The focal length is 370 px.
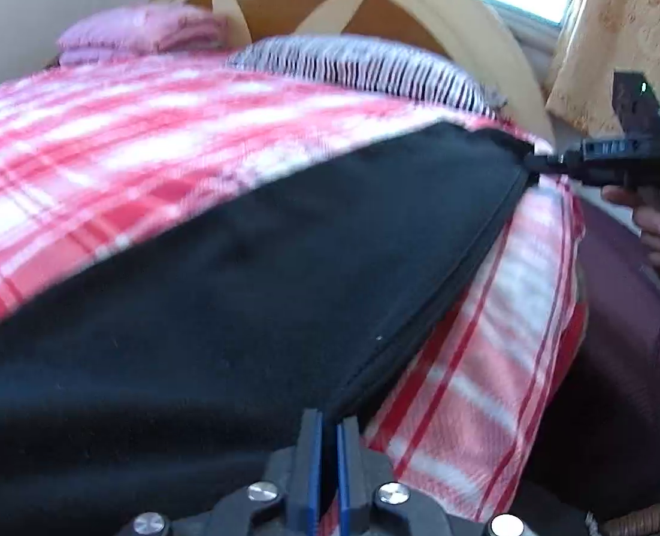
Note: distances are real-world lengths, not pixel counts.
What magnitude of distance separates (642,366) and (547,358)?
128mm

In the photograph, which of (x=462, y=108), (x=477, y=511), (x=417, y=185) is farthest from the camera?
(x=462, y=108)

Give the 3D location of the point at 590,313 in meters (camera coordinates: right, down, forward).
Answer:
(0.210, 0.028, 0.240)

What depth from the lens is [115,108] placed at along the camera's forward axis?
1.427 feet

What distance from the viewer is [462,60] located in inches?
34.11

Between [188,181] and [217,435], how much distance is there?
0.19 meters

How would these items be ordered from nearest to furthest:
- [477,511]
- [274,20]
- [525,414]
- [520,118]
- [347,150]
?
[477,511] < [525,414] < [347,150] < [520,118] < [274,20]

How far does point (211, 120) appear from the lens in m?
0.40

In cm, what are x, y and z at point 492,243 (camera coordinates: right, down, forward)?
(9.7, -1.7, 20.6)

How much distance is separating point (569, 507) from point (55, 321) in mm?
322

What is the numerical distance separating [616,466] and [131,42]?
4.480ft

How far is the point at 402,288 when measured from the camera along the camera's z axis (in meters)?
0.17

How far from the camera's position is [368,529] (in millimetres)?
63

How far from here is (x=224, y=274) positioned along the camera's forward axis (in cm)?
17.1

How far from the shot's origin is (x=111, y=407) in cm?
10.8

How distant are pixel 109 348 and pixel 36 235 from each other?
12.9 centimetres

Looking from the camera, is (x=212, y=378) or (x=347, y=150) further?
(x=347, y=150)

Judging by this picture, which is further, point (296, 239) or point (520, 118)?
point (520, 118)

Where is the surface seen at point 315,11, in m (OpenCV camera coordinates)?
(-0.044, -0.857, 0.994)

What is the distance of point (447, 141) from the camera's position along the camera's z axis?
0.32 meters

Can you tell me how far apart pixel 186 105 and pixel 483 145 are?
39.7 centimetres

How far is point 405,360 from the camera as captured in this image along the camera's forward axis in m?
0.15

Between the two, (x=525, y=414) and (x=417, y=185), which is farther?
(x=417, y=185)
